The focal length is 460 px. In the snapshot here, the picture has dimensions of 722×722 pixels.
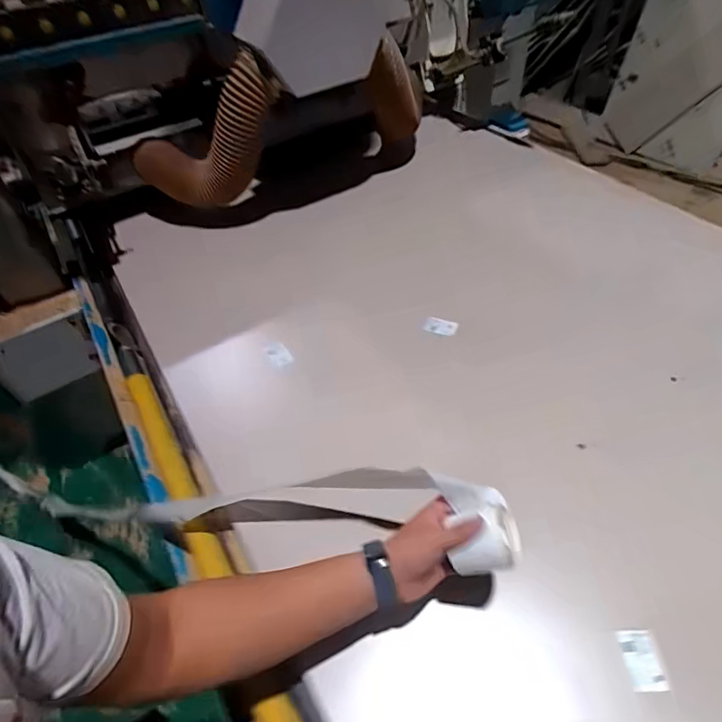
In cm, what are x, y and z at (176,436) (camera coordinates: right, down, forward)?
(-34.3, 14.0, 86.2)

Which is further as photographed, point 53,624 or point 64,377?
point 64,377

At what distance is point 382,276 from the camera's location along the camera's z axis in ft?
4.310

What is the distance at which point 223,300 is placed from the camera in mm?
1406

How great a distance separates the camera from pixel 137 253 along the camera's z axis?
4.137ft

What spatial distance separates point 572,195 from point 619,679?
103.0 centimetres

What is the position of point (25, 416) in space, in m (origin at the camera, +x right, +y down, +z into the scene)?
(-1.291, 0.215, 1.781)

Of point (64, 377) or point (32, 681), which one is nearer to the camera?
point (32, 681)

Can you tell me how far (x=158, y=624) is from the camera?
404 millimetres

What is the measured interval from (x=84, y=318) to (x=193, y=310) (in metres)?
0.289

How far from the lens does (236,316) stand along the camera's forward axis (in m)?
1.440

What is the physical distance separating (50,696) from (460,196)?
1.224m

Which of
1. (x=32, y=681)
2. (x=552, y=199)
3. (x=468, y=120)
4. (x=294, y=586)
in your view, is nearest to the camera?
(x=32, y=681)

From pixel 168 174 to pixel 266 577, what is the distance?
982mm

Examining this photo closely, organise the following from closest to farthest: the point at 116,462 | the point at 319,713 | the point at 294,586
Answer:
the point at 294,586 < the point at 319,713 < the point at 116,462

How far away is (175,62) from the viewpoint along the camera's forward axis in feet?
3.408

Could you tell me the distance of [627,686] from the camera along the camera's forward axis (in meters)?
0.526

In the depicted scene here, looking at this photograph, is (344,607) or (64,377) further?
(64,377)

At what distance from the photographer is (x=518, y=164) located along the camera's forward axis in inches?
48.89

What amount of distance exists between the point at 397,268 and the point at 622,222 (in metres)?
0.555

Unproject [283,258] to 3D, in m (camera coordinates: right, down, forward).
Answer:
(-0.220, -0.292, 1.313)

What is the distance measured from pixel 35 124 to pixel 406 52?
1.235 meters

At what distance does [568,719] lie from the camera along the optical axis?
1.740 ft
